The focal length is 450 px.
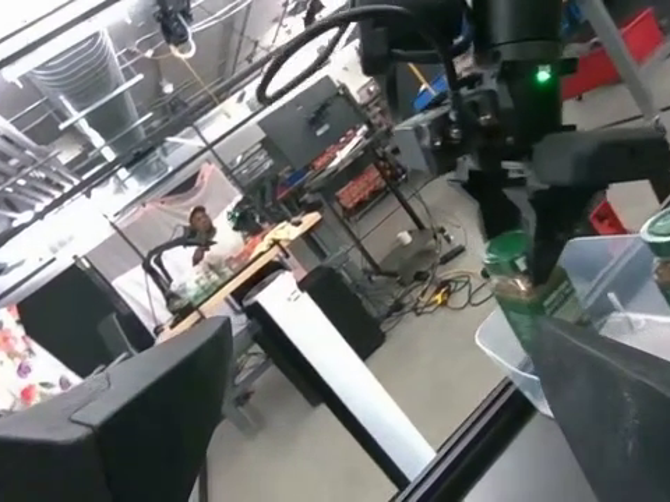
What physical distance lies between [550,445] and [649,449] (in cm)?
31.2

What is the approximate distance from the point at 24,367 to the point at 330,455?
2270 millimetres

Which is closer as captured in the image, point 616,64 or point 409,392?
point 409,392

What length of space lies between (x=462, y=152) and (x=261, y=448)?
9.130 ft

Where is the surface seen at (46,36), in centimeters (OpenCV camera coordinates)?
(-160.7, -119.5, 253.5)

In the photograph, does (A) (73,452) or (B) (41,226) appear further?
(B) (41,226)

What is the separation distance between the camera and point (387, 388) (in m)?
2.31

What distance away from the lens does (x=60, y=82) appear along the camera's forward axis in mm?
3514

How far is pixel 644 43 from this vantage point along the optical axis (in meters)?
2.66

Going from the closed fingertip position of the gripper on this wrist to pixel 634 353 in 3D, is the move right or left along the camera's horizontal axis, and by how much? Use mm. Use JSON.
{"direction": "right", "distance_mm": 43}

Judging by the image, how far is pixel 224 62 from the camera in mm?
4612

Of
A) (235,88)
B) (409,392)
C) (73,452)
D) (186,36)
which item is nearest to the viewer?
(73,452)

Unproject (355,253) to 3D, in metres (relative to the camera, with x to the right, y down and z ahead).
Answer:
(0.163, 0.017, 3.620)

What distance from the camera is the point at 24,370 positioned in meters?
3.06

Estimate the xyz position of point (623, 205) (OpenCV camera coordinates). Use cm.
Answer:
(146.1, -23.0, 225.0)

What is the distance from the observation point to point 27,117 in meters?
3.65

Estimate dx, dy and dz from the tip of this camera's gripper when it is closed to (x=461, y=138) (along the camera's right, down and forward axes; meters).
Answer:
(0.066, -0.089, 0.167)

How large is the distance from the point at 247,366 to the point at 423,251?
5.416 feet

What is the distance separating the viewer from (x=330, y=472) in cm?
204.6

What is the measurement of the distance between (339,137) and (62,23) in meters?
1.79

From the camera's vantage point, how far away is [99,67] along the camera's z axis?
3.63 metres

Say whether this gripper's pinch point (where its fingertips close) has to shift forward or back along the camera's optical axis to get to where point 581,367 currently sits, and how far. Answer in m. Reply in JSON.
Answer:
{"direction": "back", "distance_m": 0.023}

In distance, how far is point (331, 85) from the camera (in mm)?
3204

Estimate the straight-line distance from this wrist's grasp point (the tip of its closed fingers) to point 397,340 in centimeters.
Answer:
267.1

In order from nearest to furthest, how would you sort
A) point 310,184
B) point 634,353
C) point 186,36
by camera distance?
point 634,353 → point 310,184 → point 186,36

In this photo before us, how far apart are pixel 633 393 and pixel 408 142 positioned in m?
0.24

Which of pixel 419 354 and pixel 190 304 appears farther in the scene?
pixel 190 304
